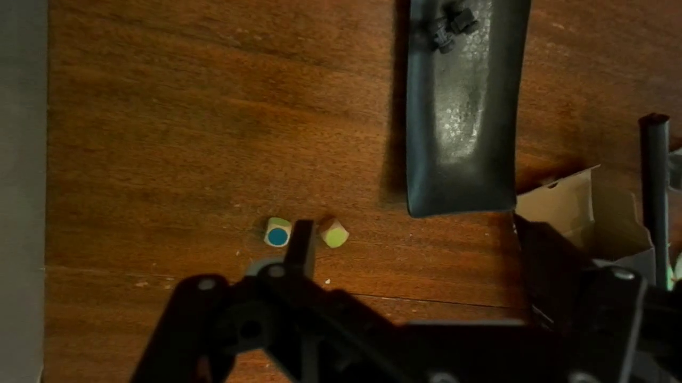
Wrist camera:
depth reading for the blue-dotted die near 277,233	32.3 cm
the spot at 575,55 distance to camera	34.7 cm
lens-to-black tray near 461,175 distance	34.5 cm
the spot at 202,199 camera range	32.2 cm
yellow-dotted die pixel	335,235
